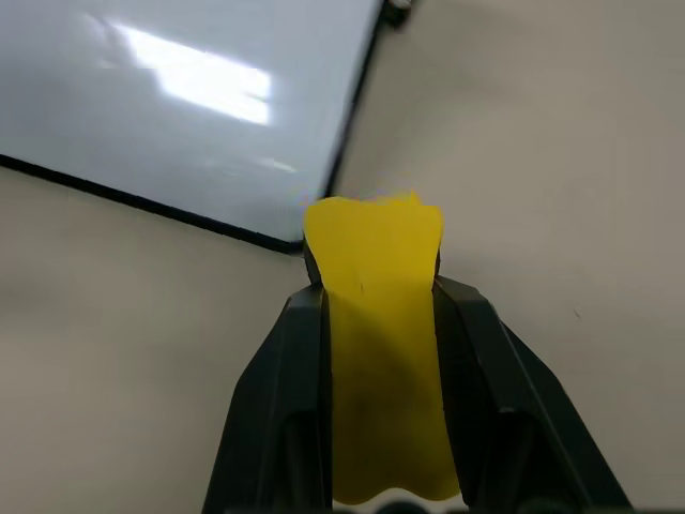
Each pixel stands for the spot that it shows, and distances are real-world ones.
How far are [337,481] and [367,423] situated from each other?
1.2cm

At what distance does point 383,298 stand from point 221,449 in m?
0.045

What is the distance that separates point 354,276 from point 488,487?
46mm

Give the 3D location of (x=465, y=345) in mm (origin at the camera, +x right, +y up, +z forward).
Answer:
(22, -15, 71)

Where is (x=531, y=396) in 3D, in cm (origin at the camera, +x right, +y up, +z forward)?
(2.9, -2.1, 6.2)

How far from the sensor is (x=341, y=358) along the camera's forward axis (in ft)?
0.281

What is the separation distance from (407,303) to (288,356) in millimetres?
33

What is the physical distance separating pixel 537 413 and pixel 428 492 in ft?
0.106

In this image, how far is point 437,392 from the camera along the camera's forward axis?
0.085m

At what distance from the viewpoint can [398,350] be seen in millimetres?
87

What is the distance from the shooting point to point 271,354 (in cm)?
6.9

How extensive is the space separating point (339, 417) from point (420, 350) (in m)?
0.021

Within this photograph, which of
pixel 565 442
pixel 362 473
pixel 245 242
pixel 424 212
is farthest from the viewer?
pixel 245 242

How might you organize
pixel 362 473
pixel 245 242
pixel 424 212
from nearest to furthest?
pixel 362 473, pixel 424 212, pixel 245 242

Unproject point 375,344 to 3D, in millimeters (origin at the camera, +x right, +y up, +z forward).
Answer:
(8, -18, 87)

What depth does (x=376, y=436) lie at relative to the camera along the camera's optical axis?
8.2 cm

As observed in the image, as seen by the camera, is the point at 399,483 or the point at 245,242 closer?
the point at 399,483

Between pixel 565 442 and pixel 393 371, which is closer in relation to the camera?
pixel 565 442

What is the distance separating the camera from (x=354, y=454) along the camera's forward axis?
0.264ft

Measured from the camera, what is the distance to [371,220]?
10.0 cm

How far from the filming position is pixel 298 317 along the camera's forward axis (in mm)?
76

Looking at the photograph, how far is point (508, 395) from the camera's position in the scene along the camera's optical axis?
6.2 centimetres

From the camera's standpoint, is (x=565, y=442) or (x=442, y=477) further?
(x=442, y=477)
